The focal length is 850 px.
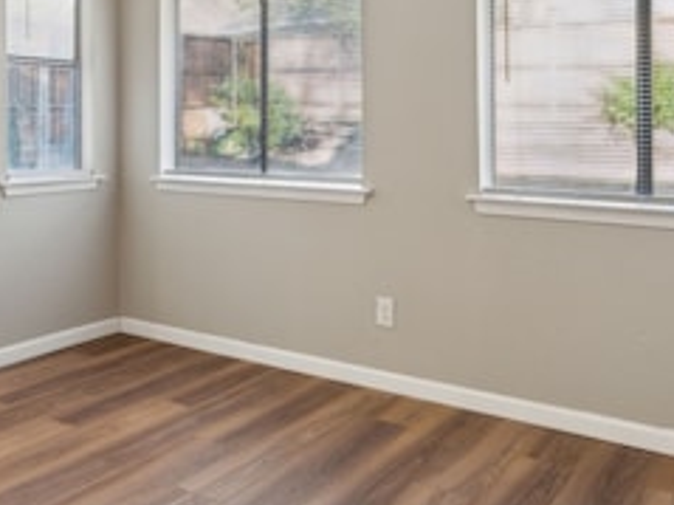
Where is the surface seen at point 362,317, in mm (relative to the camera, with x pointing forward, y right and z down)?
(4047, 91, 280)

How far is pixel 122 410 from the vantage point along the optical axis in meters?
3.59

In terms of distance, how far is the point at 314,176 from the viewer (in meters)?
4.17

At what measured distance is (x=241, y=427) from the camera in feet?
11.5

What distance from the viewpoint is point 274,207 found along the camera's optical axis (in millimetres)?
4232

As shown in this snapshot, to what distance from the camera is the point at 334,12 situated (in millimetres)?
4000

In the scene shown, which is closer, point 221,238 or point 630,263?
point 630,263

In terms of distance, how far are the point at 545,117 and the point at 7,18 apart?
2.53 metres

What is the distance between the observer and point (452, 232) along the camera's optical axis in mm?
3768

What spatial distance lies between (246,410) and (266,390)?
0.28m

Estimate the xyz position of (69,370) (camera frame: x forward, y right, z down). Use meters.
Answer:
(4.08, -1.31, 0.57)

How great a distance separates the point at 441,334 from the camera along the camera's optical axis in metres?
3.85

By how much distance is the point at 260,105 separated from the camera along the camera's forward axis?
430 centimetres

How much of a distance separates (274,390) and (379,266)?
0.73m

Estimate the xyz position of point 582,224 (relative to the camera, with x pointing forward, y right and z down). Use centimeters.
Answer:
(350, 91, -13)

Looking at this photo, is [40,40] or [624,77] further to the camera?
[40,40]

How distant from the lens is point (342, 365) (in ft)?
13.5

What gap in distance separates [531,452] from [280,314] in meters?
1.38

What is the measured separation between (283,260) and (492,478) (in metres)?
1.51

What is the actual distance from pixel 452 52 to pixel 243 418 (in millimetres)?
1759
